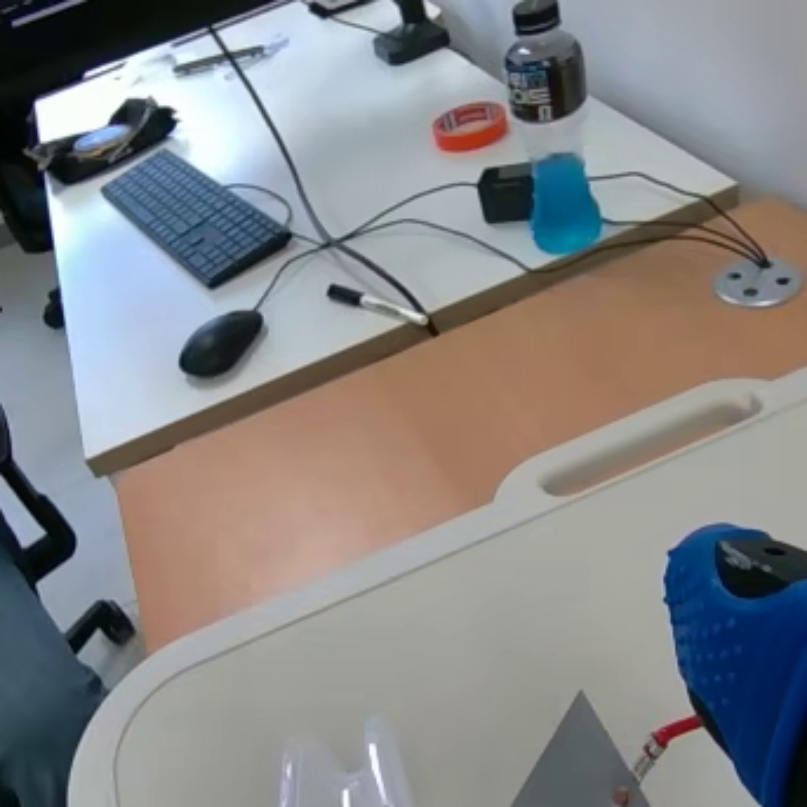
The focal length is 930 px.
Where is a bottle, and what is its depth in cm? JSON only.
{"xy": [547, 59], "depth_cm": 77.5}
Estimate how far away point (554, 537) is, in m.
0.373
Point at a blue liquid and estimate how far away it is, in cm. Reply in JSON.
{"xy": [568, 212], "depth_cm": 89.4}
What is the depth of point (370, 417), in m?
0.816
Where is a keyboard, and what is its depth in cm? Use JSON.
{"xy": [175, 201], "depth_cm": 118.7}
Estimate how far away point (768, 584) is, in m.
0.102
